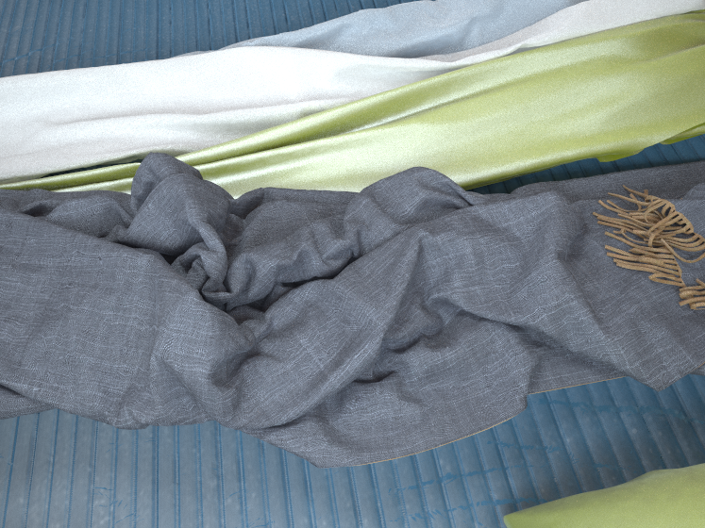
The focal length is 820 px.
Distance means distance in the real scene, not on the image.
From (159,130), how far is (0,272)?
395mm

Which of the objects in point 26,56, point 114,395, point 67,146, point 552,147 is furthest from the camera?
point 26,56

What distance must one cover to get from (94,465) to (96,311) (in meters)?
0.20

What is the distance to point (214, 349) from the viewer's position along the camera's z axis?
0.95 meters

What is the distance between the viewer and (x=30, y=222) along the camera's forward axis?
3.80 feet

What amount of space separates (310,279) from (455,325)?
0.20 meters

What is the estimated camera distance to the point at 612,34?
4.52 feet

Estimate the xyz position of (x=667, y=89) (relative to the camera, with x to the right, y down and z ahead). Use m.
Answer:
(0.51, -0.28, 1.30)

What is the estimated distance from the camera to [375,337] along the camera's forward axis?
39.5 inches

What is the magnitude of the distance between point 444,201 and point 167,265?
1.28 ft

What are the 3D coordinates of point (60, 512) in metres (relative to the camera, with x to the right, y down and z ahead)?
(-0.35, 0.29, 1.08)

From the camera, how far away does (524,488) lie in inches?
41.2

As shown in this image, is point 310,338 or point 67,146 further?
point 67,146

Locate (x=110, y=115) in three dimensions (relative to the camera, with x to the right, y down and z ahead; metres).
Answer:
(-0.43, -0.26, 1.44)

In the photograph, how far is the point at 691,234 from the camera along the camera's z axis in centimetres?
114

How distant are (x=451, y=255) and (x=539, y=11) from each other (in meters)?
0.66

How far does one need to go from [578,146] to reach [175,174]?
0.61m

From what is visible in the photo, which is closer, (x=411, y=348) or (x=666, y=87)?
(x=411, y=348)

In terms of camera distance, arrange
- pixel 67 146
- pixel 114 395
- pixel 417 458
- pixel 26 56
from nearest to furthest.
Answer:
pixel 114 395 → pixel 417 458 → pixel 67 146 → pixel 26 56

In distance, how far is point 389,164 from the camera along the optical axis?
128 cm

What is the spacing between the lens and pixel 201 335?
0.95 meters

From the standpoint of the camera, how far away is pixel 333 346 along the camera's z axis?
3.39 ft

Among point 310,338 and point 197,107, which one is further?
point 197,107
